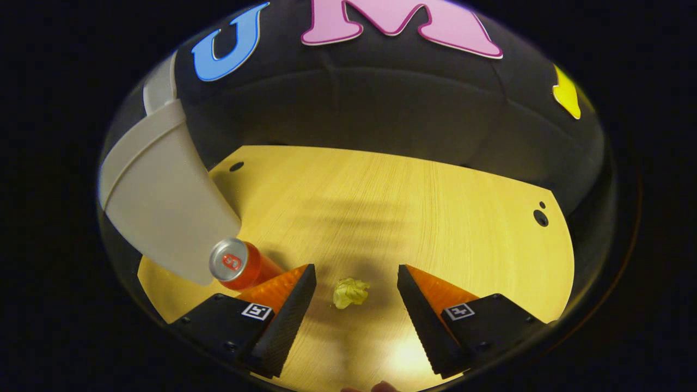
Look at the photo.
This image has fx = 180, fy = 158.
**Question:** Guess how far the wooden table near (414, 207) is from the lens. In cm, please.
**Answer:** 28.2

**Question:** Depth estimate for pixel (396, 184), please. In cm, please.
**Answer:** 32.3

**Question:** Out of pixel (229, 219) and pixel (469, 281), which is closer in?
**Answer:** pixel (469, 281)

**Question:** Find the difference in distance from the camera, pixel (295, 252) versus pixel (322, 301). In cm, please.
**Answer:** 5.3

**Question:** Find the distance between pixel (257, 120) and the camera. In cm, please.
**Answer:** 38.8

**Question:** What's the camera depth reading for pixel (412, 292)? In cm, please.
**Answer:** 10.4

